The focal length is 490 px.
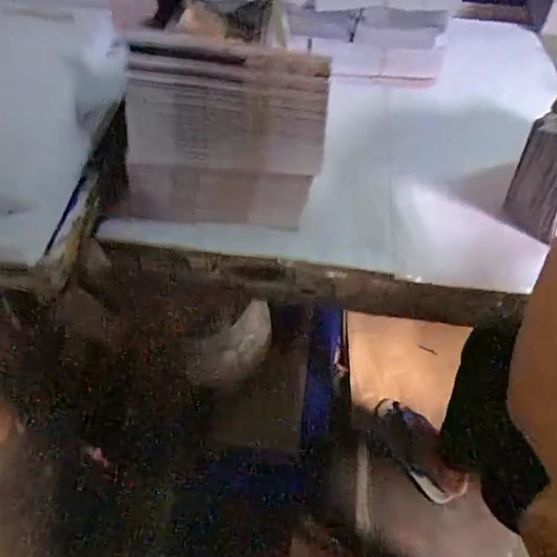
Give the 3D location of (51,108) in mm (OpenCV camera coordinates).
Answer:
(-263, -197, 562)

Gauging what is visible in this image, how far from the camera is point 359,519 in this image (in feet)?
3.55

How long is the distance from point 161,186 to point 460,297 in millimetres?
313

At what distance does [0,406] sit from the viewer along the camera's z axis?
108.7 cm

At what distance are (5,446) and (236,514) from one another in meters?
0.57

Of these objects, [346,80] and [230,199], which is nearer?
[230,199]

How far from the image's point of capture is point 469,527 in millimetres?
1043

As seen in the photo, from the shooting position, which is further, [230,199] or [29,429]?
[29,429]

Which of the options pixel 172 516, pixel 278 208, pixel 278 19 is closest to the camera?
pixel 278 208

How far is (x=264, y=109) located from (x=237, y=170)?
0.196 ft

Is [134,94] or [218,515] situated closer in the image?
[134,94]

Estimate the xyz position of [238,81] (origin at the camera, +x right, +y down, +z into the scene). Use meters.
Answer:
(-0.034, -0.168, 0.415)

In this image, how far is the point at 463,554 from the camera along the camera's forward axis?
3.348 ft

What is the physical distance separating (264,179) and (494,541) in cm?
97.2

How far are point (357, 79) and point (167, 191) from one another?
0.34m

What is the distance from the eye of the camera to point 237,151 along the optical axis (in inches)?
17.19

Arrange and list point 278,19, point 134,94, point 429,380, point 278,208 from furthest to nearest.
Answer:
point 429,380 > point 278,19 > point 278,208 > point 134,94

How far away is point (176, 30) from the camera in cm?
58.6

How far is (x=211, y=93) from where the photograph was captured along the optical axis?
1.366 feet

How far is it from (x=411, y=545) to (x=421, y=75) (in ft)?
3.08

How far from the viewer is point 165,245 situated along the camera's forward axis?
1.544 feet

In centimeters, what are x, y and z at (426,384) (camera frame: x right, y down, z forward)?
(40.1, 28.8, 131.5)

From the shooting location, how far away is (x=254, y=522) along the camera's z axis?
1.07 meters
